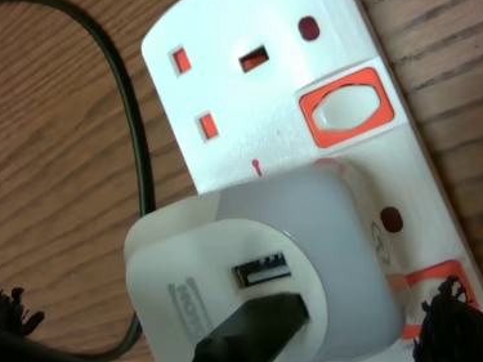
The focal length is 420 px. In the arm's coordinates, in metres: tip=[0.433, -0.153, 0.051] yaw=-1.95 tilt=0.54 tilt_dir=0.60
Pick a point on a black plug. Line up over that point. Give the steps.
Black plug: pixel (235, 352)
Spot straight below the gripper: (223, 314)
Gap right in the image ≈ 0.012 m
Gap up in the image ≈ 0.007 m, after correcting for the viewing angle (in raw pixels, the point is below the landing spot)
Image right, in the arm's axes = (cos(yaw), sin(yaw)) = (cos(-1.95), sin(-1.95)) = (-0.370, -0.929)
Image up, in the arm's axes = (-sin(yaw), cos(yaw)) = (0.929, -0.370)
Move = gap right × image right + gap up × image up = 0.012 × (-0.370, -0.929) + 0.007 × (0.929, -0.370) = (0.002, -0.014) m
Target = tip + move = (0.433, -0.153) + (0.002, -0.014) = (0.435, -0.167) m
Length of the move = √(0.002² + (-0.014)²) = 0.014 m
Lined up before moving (within 0.02 m)? 0.014 < 0.02, so yes
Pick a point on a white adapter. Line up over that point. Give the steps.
White adapter: pixel (269, 236)
Spot straight below the gripper: (223, 314)
Gap right in the image ≈ 0.011 m
Gap up in the image ≈ 0.021 m
Image right, in the arm's axes = (cos(yaw), sin(yaw)) = (cos(-1.95), sin(-1.95)) = (-0.370, -0.929)
Image up, in the arm's axes = (-sin(yaw), cos(yaw)) = (0.929, -0.370)
Move = gap right × image right + gap up × image up = 0.011 × (-0.370, -0.929) + 0.021 × (0.929, -0.370) = (0.015, -0.018) m
Target = tip + move = (0.433, -0.153) + (0.015, -0.018) = (0.448, -0.171) m
Length of the move = √(0.015² + (-0.018)²) = 0.023 m
Lined up before moving (within 0.02 m)? 0.023 ≥ 0.02, so no
